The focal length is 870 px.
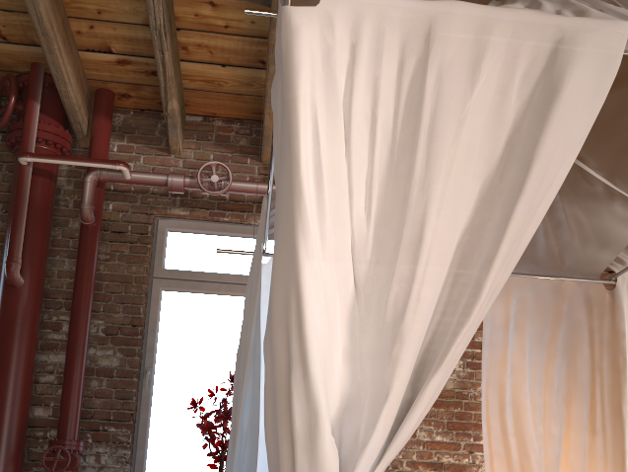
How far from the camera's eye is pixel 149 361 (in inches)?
215

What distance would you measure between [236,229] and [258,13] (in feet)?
8.47

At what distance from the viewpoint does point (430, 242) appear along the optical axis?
202 centimetres

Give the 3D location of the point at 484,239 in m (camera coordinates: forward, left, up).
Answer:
(2.11, -0.41, -0.01)

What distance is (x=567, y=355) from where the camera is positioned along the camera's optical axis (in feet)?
14.2

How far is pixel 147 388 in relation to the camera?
213 inches

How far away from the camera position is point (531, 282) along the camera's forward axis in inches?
172

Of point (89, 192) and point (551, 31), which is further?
point (89, 192)

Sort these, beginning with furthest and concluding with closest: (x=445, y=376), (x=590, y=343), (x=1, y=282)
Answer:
(x=1, y=282), (x=590, y=343), (x=445, y=376)

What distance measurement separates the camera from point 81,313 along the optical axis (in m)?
5.19

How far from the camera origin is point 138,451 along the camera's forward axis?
5.28m

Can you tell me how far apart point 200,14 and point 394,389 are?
3409 mm

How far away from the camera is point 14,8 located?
16.1ft

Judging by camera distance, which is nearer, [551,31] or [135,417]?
[551,31]

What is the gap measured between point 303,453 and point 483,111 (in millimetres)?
936

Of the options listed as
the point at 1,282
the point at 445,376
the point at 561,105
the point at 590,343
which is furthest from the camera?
the point at 1,282

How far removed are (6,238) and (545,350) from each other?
320 centimetres

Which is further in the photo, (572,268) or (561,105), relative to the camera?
(572,268)

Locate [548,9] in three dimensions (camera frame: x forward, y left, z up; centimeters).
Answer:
(251, -65, 63)

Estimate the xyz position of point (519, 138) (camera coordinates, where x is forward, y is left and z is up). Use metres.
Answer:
(2.17, -0.50, 0.24)

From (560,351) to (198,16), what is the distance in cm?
261

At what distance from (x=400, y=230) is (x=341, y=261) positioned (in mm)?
155

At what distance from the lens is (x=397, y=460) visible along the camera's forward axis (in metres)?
5.32
